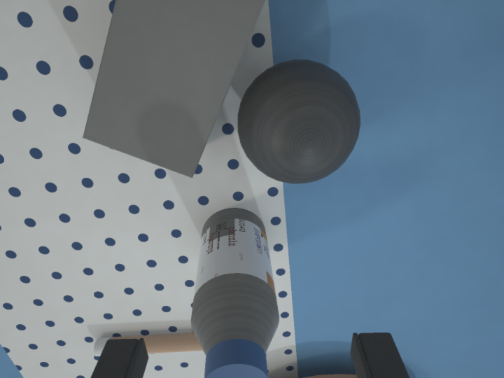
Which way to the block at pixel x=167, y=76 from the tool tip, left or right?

I'd say left.

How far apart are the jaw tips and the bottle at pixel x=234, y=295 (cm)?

I estimate 4.7 cm.

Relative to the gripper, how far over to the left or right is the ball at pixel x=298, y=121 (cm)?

Roughly 2.3 cm right.

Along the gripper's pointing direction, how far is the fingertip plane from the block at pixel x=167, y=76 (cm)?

About 7.9 cm along the axis.

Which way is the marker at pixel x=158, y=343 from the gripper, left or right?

Going by the photo, left.

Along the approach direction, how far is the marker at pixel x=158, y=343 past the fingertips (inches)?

Still 4.5 in.

